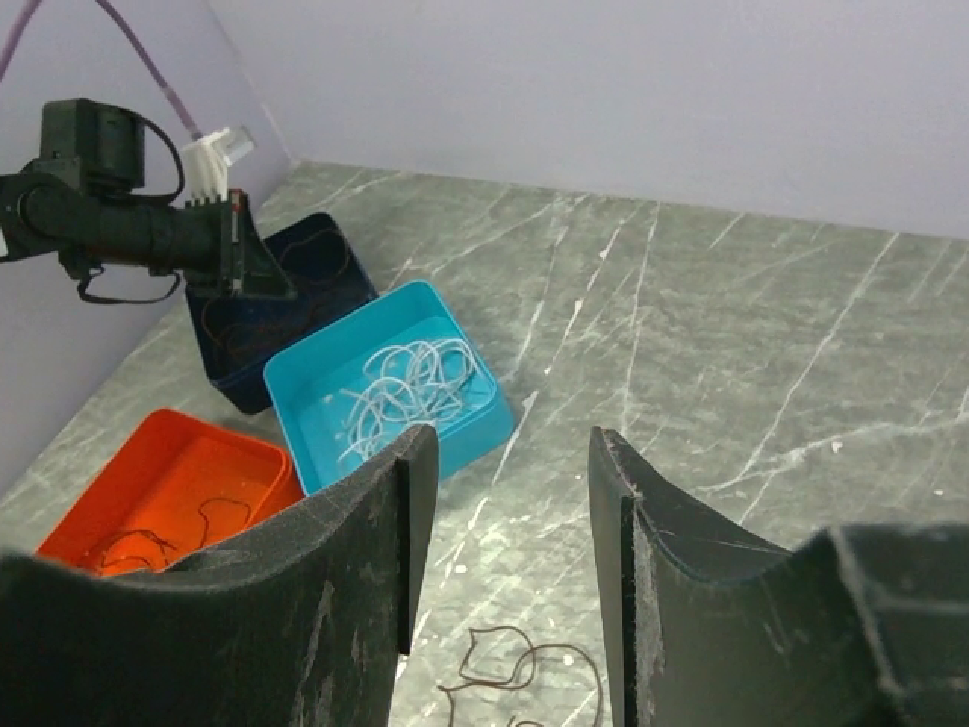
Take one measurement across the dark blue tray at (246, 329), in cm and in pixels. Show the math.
Actual size ≈ 20.2 cm
Edge pixels: (205, 365), (358, 262)
Size in the image = √((358 − 205)² + (365 − 262)²) = 184 px
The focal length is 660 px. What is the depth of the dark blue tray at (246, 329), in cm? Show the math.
Distance = focal length × actual size / size in the image = 660 × 20.2 / 184 = 72.5 cm
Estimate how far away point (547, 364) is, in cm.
63.2
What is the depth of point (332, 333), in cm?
64.8
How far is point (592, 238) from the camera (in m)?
0.720
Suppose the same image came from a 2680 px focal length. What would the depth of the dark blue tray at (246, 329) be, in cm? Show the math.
Distance = focal length × actual size / size in the image = 2680 × 20.2 / 184 = 294.2 cm
